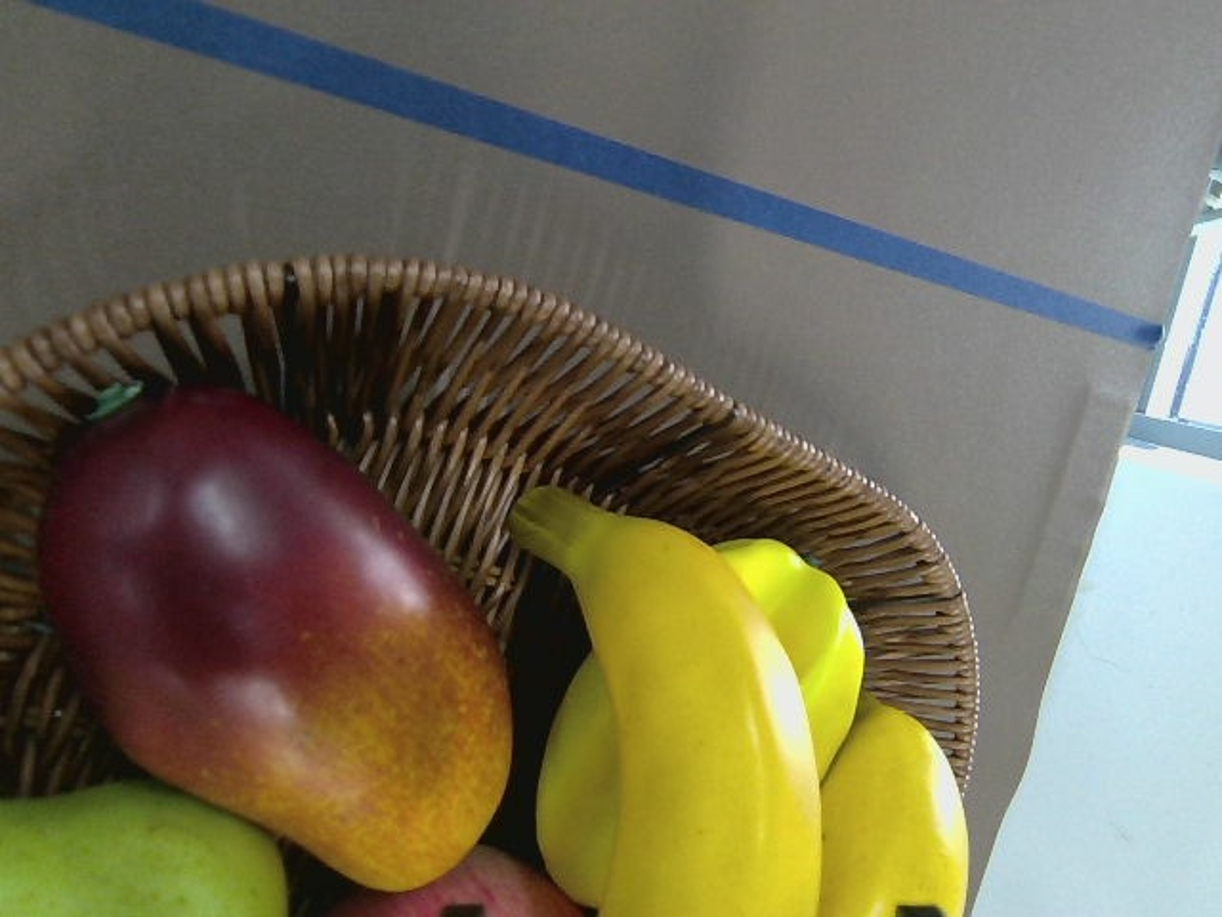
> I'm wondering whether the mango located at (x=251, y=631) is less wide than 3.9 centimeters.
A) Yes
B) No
B
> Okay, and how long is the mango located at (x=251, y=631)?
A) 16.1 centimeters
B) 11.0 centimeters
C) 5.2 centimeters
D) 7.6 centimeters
B
